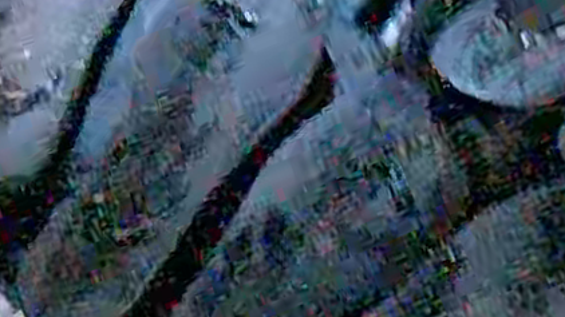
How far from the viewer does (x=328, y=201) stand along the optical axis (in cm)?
51.7

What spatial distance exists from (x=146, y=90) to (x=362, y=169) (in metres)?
0.142

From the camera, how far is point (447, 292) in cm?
49.0

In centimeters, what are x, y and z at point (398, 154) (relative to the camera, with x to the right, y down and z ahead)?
(6.0, -0.2, 52.2)

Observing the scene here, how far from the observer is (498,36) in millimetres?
536

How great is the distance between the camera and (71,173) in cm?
56.8

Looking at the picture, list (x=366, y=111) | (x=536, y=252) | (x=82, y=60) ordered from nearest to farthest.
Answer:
(x=536, y=252) → (x=366, y=111) → (x=82, y=60)

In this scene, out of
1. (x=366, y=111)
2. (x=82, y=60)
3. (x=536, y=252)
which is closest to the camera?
(x=536, y=252)

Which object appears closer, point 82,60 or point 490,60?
point 490,60

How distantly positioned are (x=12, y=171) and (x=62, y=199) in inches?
1.56

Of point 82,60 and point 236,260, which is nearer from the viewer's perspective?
point 236,260

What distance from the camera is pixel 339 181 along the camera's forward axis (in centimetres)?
52.2

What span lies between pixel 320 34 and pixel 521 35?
0.358 ft

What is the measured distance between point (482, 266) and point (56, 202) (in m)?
0.240

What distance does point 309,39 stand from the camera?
1.852 feet

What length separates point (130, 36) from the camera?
594mm

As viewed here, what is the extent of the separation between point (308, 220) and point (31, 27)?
0.235 meters

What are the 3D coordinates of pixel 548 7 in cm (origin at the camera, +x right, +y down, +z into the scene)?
(14.1, -8.1, 53.9)

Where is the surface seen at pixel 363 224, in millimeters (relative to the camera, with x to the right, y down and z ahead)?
(41, 34, 510)

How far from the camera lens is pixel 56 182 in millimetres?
568

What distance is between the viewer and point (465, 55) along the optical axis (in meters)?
0.531

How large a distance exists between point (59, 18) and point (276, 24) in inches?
5.64
